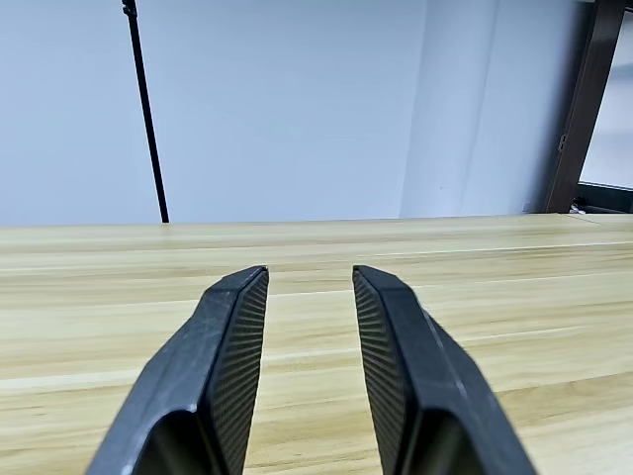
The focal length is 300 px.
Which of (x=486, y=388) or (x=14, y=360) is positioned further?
(x=14, y=360)

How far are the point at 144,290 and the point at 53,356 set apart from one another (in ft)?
0.461

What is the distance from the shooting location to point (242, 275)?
0.085 meters

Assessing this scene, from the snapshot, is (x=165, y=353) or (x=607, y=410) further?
(x=607, y=410)

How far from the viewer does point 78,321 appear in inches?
13.69

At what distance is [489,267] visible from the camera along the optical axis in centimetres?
51.5

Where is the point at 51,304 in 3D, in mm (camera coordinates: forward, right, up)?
(382, -336, -62)

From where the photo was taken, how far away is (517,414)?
236mm

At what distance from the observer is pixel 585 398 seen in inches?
9.85

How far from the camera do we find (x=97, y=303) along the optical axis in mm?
387

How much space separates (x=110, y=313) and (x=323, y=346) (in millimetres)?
264

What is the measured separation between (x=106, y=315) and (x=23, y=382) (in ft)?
0.367

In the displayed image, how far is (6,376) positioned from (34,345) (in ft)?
0.153

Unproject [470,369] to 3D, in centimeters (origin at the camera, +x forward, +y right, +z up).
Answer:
(6.1, 3.1, -2.3)

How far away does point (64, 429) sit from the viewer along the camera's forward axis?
21.8cm

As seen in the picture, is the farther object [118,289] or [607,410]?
[118,289]

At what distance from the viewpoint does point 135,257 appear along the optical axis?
0.534 m
